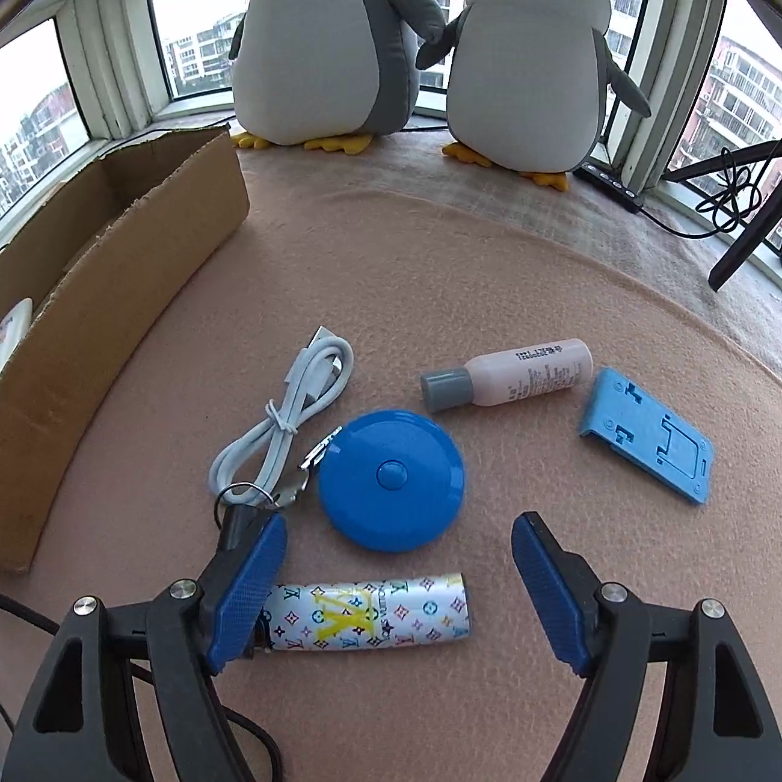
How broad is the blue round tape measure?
4.8 centimeters
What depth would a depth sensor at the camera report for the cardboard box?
11.2 centimeters
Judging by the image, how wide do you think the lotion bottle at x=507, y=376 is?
1.9 centimeters
